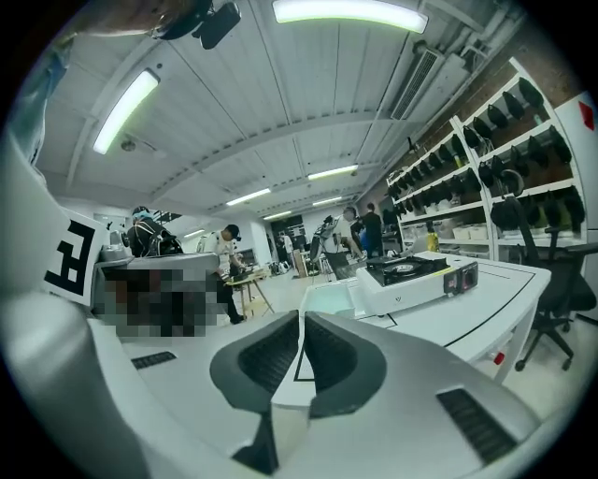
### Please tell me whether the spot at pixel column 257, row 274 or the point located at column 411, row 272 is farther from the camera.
The spot at pixel column 257, row 274.

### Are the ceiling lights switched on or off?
The ceiling lights are switched on.

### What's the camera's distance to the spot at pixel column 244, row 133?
6.2 ft.

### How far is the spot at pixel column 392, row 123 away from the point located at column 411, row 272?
11.2 ft.

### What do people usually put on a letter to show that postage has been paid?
A stamp

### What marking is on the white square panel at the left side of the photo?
It has a bold, blocky black marking made of angular lines, like a fiducial tag.

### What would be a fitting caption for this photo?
A fisheye view from a gripper in a bright workshop where several people are busy.

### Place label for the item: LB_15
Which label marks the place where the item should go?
The item should go at the place labelled LB_15.

